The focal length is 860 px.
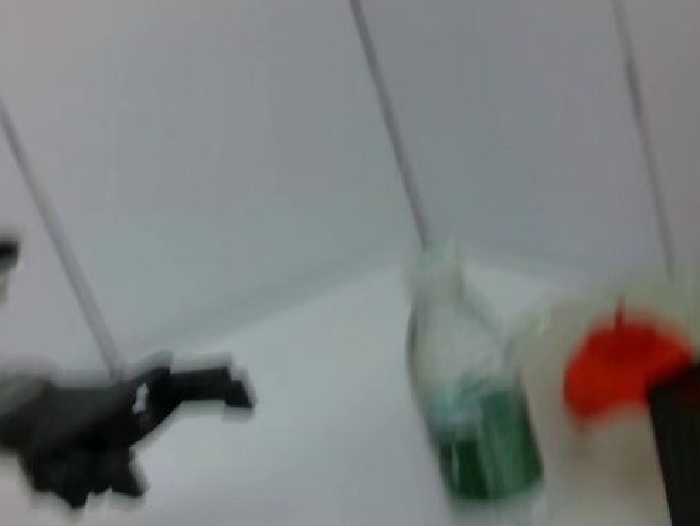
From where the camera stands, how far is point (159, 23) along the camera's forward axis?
35.22 inches

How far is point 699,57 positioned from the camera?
592 millimetres

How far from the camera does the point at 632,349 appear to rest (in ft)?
1.764

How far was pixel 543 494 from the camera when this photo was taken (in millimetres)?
491

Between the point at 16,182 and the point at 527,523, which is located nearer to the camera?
the point at 527,523

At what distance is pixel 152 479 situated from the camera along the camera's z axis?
65.7 cm

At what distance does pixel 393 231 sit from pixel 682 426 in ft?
2.238

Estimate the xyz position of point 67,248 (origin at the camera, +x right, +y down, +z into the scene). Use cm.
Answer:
(-29.6, -1.5, 90.1)

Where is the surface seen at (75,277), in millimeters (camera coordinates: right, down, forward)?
(-290, 15, 910)

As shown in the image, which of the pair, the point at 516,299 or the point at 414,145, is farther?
the point at 414,145

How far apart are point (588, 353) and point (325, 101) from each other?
52.7 cm

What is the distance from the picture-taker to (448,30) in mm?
843

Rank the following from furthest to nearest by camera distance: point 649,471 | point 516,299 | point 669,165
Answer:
point 516,299 → point 669,165 → point 649,471

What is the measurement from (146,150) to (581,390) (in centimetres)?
55.4

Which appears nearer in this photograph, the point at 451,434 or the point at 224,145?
the point at 451,434

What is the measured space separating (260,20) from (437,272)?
58.2 centimetres

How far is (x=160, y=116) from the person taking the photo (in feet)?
2.994

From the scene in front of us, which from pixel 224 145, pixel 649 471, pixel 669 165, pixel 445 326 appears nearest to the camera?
pixel 445 326

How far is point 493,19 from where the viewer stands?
772mm

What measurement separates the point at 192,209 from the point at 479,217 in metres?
0.316

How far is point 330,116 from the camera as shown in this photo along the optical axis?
98.8 cm

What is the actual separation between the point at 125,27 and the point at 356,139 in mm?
285

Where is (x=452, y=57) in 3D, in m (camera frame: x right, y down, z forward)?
(0.102, -0.204, 0.854)
